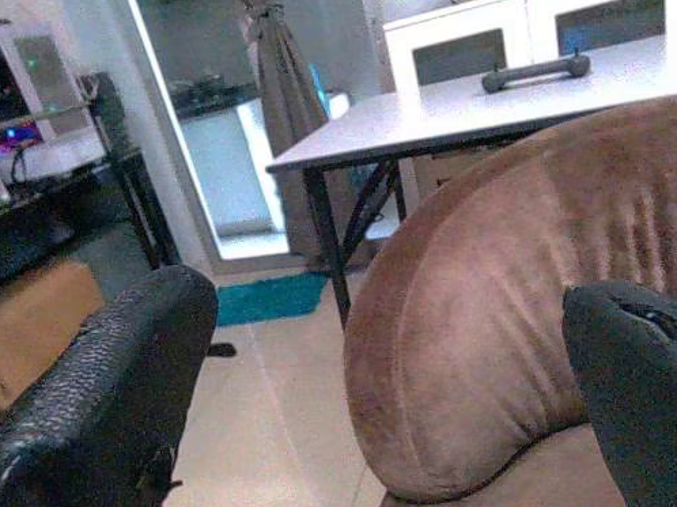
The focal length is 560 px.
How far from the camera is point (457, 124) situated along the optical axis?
900 mm

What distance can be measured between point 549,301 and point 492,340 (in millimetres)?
91

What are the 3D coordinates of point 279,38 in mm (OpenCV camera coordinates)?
(-186, -684, 1773)

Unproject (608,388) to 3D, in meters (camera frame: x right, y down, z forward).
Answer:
(0.041, 0.021, 0.084)

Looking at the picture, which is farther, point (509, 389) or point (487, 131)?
point (487, 131)

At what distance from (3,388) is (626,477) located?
1658 mm

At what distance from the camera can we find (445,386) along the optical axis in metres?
0.61

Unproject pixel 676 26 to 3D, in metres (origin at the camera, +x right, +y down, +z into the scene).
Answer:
(0.765, -0.514, 1.241)

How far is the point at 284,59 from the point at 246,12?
0.20m

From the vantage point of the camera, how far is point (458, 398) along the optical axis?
2.008ft

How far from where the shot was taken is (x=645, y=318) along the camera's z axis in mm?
75

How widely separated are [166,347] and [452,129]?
0.84 meters

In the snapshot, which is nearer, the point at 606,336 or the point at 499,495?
the point at 606,336

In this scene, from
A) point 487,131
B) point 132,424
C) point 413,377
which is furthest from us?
point 487,131

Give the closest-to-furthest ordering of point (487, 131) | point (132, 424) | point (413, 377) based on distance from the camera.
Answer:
point (132, 424), point (413, 377), point (487, 131)

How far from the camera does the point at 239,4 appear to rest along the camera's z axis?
1.80 m

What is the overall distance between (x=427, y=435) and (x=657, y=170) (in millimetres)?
410

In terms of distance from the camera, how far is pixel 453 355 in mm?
615

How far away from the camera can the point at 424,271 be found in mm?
640

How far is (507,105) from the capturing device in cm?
93.7

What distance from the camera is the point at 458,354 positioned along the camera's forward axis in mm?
617

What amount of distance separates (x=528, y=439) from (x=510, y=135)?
1.428 ft

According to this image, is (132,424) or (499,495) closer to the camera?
(132,424)
